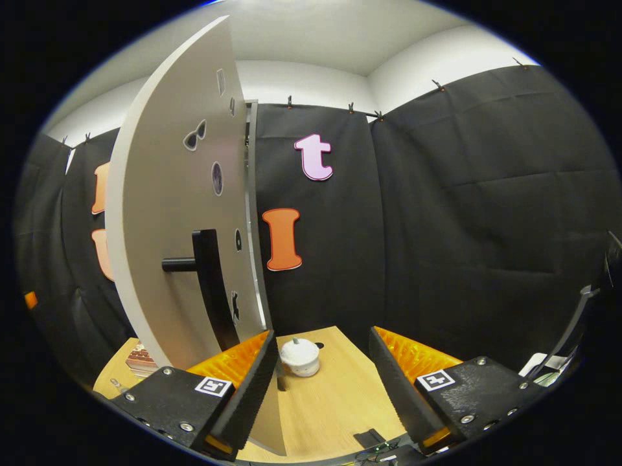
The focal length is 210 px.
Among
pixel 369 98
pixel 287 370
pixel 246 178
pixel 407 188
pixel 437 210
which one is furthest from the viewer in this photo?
pixel 369 98

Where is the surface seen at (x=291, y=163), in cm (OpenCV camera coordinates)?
(-11.0, -43.6, 108.0)

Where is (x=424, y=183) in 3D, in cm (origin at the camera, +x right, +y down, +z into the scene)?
(57.5, -29.1, 91.7)

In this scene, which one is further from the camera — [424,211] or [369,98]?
[369,98]

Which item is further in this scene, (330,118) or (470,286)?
(330,118)

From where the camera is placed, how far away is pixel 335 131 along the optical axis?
45.50 inches

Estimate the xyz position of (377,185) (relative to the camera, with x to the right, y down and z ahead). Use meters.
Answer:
(0.411, -0.338, 1.209)

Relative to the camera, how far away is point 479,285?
2.102ft

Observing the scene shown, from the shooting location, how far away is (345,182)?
1167mm

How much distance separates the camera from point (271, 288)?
42.32 inches

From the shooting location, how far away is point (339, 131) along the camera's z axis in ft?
3.818

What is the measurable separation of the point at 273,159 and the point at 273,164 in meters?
0.035

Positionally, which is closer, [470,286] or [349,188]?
[470,286]

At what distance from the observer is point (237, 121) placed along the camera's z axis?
1.286ft

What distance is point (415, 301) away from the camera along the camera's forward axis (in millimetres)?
994

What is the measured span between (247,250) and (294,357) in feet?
1.676

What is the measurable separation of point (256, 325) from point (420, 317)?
938 mm

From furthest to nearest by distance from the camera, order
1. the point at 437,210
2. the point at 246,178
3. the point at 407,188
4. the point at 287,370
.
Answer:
1. the point at 407,188
2. the point at 437,210
3. the point at 287,370
4. the point at 246,178

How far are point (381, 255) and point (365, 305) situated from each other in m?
0.369

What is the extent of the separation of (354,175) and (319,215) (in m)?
0.361

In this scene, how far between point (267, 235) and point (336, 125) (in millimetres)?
889

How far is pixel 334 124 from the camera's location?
1.151 metres

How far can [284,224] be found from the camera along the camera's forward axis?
1074mm
